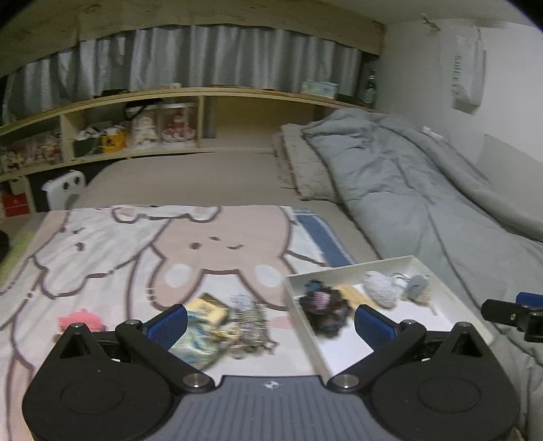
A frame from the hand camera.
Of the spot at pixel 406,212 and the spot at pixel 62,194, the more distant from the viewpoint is the spot at pixel 62,194.
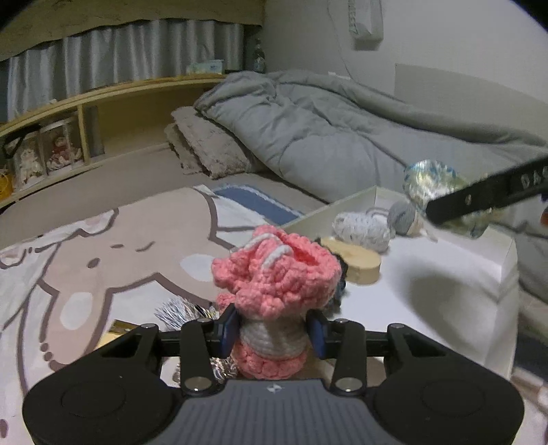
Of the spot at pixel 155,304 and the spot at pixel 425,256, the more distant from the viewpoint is the spot at pixel 425,256.
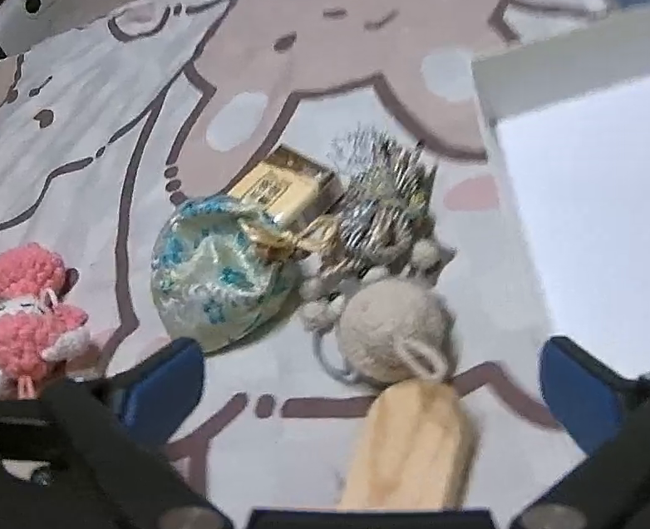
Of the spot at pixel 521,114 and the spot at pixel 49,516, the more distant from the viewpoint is the spot at pixel 521,114.
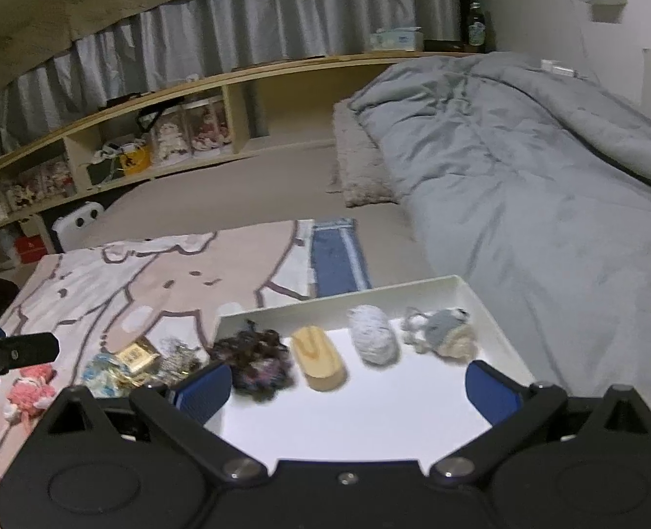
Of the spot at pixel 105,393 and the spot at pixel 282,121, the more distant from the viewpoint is the spot at pixel 282,121.
